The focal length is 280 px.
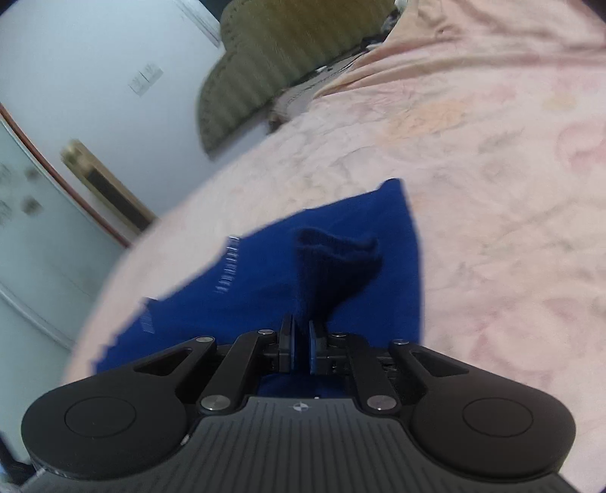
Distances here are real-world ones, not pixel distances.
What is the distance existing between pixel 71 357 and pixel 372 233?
1.18 m

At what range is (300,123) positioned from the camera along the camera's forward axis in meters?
0.51

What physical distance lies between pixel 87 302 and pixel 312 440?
4.467 feet

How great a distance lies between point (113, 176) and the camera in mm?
1070

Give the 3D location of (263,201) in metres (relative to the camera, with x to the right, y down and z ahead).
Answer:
(-0.048, -0.068, 0.358)

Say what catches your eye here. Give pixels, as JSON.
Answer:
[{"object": "blue garment", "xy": [265, 273]}]

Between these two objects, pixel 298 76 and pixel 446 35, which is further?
pixel 298 76

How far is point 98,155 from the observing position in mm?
1167

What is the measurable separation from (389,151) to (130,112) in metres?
1.42

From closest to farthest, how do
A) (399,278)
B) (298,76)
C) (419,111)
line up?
(399,278), (419,111), (298,76)

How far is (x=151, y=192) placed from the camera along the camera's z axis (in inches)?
53.32

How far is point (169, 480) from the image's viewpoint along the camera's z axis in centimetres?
3.2

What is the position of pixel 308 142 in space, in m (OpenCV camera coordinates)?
(0.012, -0.172, 0.411)

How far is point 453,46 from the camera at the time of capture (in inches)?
11.42

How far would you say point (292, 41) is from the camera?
3.511 feet

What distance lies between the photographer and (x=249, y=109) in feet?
4.02

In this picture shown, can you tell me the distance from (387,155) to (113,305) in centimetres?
59.6

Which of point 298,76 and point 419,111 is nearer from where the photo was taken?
point 419,111
